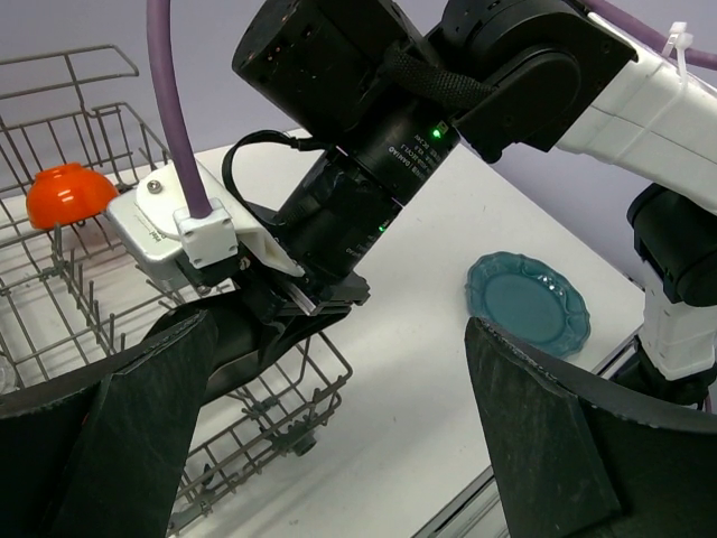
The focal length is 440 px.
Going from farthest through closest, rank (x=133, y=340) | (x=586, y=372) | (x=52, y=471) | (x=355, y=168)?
(x=133, y=340), (x=355, y=168), (x=586, y=372), (x=52, y=471)

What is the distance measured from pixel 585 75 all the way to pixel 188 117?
68.9cm

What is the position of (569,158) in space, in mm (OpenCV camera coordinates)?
(419, -223, 857)

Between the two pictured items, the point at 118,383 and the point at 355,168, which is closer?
the point at 118,383

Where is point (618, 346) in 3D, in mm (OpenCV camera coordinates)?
(418, 119, 693)

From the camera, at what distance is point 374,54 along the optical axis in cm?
19.6

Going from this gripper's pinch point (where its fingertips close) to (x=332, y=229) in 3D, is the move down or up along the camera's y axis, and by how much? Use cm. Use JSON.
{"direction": "up", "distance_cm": 4.1}

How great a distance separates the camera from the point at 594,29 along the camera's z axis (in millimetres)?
187

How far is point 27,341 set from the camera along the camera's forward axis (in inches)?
20.35

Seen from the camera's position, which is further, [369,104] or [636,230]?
[636,230]

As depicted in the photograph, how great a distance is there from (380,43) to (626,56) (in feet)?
0.371

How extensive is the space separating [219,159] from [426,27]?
0.524 meters

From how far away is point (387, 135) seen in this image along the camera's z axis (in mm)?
222

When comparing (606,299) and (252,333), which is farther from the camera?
(606,299)

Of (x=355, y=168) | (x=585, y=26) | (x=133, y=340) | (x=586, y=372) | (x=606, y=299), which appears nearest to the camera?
(x=586, y=372)

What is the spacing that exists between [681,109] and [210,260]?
247 millimetres

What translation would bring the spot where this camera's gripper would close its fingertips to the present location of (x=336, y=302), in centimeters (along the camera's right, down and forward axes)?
(-0.6, 0.0, 11.1)

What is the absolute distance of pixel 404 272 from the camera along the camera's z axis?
27.87 inches

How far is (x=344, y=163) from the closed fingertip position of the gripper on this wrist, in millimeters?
110

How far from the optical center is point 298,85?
0.656ft

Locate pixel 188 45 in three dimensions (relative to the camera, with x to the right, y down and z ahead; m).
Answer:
(-0.254, -0.342, 0.656)

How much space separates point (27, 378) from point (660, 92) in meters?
0.630

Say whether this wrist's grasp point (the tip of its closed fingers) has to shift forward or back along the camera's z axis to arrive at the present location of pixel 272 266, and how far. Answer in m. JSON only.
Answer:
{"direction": "forward", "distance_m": 0.063}

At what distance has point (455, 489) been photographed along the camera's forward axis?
507 millimetres

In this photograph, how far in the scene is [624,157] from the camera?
246mm

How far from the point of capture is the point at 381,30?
19.0 cm

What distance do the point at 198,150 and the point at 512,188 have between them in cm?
63.0
